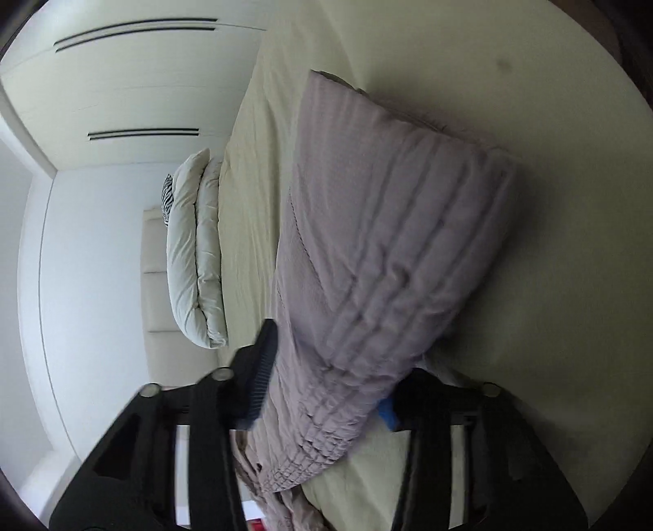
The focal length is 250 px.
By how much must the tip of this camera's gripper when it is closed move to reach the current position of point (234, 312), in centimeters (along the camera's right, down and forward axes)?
(-29.4, 12.0, 69.9)

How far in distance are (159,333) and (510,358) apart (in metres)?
2.13

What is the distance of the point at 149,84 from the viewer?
901 mm

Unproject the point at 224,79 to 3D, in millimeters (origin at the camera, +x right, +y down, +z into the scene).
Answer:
(-530, -1036, 1060)

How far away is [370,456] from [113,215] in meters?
2.48

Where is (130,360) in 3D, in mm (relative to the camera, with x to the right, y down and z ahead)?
(-1588, 786, 1591)

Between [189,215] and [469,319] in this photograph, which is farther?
[189,215]

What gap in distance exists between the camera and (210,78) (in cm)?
101.8

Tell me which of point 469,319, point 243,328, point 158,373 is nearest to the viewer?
point 469,319

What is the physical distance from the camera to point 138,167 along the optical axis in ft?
5.71

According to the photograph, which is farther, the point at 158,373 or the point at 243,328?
the point at 158,373

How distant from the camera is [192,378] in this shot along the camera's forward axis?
1692mm

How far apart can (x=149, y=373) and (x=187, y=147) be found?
181.5 centimetres

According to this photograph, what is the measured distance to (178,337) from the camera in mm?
1706

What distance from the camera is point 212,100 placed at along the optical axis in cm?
120.6

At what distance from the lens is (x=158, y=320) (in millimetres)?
1678

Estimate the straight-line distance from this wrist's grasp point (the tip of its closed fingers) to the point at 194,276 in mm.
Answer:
1104

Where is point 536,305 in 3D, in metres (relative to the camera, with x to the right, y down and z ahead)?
(0.085, 0.015, 0.072)

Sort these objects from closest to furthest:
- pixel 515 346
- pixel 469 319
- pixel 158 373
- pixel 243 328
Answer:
1. pixel 515 346
2. pixel 469 319
3. pixel 243 328
4. pixel 158 373

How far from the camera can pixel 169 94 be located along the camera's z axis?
1.04 meters

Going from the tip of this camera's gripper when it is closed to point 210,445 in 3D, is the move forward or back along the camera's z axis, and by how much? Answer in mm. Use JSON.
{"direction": "back", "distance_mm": 80}

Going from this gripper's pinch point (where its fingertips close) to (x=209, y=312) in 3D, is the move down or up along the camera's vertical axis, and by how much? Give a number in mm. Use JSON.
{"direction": "down", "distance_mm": 171}

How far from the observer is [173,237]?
3.598 ft

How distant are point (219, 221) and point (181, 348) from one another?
1207mm

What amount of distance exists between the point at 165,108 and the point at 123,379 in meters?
2.11

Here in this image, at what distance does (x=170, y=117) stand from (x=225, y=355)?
4.995 feet
